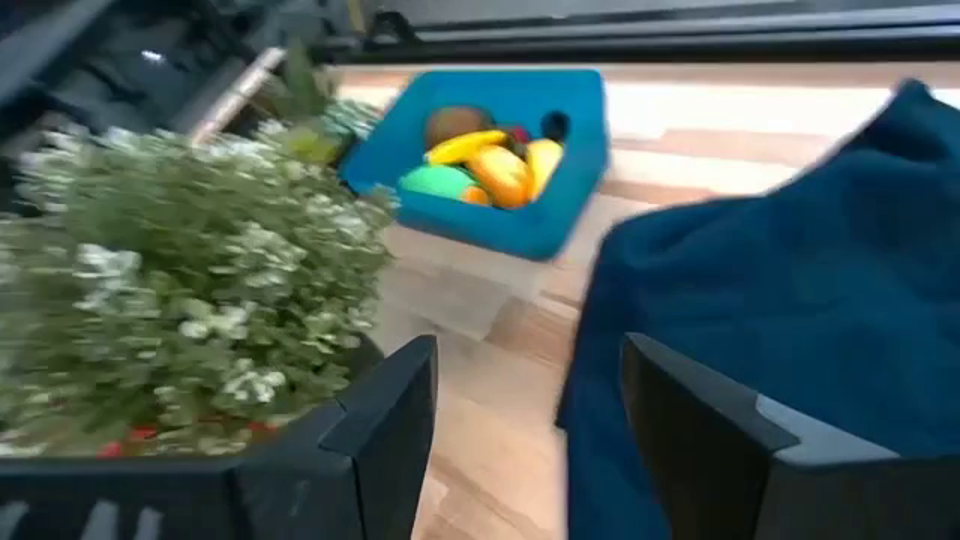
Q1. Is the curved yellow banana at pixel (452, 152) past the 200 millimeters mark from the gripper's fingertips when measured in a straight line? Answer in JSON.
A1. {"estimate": true}

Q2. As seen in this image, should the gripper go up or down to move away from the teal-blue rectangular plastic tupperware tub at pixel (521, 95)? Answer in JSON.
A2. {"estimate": "down"}

